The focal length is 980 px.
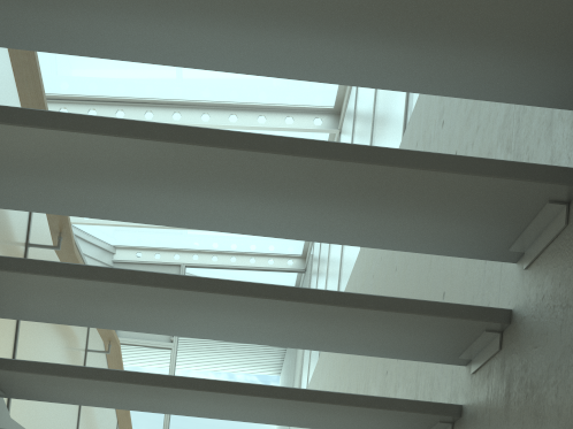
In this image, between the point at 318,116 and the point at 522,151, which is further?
the point at 318,116

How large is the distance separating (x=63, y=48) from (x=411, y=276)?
98.0 inches

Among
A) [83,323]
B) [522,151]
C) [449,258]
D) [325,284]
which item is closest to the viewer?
[522,151]

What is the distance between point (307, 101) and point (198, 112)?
1.17m

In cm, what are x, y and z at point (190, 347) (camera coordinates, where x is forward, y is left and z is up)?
(1550, 151, -203)

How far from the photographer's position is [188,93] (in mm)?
11014

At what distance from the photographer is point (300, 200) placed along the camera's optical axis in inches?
92.0

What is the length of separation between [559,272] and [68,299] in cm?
129

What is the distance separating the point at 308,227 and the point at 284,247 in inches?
522

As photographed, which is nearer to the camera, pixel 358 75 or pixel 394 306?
pixel 358 75

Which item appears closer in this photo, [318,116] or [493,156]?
[493,156]

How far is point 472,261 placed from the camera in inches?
123

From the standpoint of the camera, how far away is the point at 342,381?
6.99 meters

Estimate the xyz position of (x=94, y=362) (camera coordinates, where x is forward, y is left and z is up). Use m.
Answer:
(5.51, 1.08, -0.81)

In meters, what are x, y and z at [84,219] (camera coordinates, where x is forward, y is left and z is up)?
(14.81, 2.93, -0.08)

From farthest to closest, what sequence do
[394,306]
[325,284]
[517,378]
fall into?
1. [325,284]
2. [394,306]
3. [517,378]

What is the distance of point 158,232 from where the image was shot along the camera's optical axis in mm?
15282

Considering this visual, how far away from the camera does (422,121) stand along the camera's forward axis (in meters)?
4.68

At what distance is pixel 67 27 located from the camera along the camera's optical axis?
2.08 m

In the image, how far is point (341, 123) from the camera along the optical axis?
36.3 feet

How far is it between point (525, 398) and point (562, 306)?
0.89ft

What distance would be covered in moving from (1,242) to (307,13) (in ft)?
6.03

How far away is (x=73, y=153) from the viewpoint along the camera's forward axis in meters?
2.22
